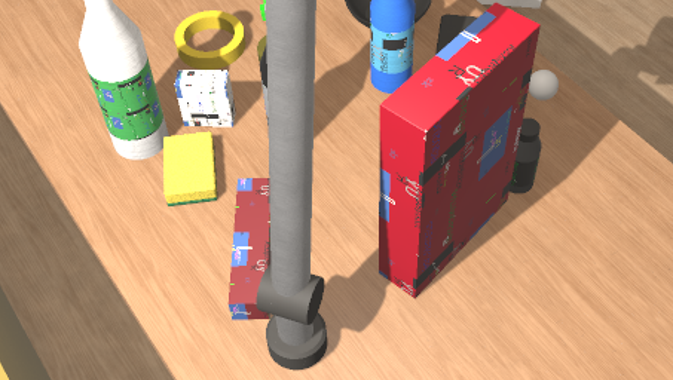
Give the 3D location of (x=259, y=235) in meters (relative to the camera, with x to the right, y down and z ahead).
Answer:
(-0.094, 0.055, 1.119)

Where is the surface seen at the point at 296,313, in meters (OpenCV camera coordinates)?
(-0.042, 0.129, 0.955)

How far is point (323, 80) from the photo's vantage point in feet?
4.37

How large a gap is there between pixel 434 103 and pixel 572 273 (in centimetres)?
35.5

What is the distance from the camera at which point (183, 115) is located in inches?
49.84

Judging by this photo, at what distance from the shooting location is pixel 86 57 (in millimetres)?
1110

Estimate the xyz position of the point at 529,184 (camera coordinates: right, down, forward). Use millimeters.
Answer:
(251, -7, 1183)

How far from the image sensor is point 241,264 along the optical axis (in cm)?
109.4

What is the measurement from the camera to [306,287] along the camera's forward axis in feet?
3.13

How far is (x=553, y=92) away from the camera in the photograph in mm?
1268

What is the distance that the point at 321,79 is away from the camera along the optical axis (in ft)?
4.37

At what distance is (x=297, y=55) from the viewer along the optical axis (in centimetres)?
75.6

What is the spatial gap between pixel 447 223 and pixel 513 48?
0.23 meters

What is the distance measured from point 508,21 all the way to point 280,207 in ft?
1.02

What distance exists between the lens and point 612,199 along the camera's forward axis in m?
1.18
